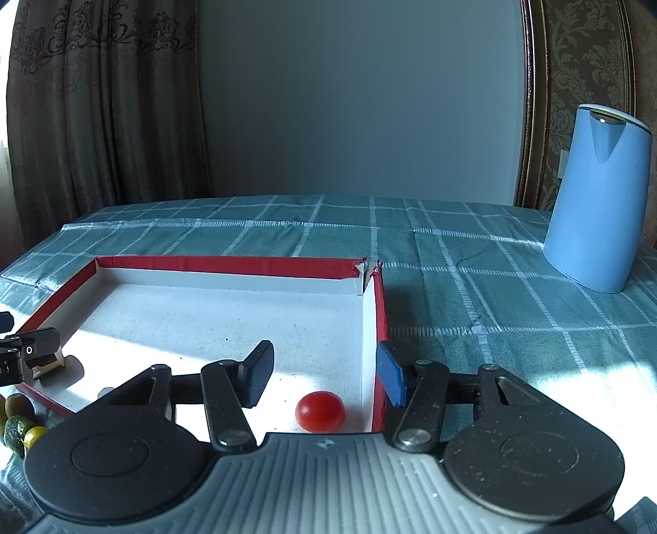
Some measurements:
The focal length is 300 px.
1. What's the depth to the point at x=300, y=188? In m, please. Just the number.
1.16
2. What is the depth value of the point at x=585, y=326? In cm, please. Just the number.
23
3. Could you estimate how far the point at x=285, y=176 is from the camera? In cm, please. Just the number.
116
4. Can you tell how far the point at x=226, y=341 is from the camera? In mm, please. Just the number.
234
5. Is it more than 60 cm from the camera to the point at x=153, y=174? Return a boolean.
True
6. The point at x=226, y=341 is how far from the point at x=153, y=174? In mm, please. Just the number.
1069
